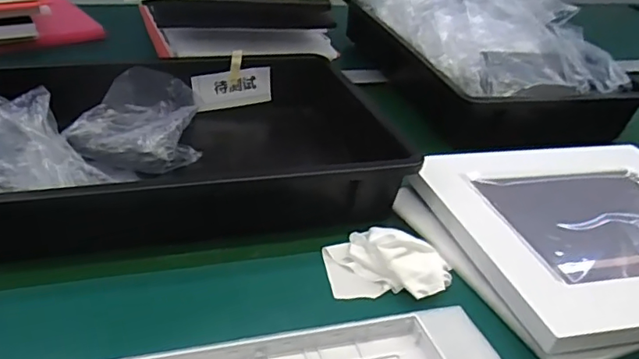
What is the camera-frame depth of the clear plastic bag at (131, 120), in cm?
58.4
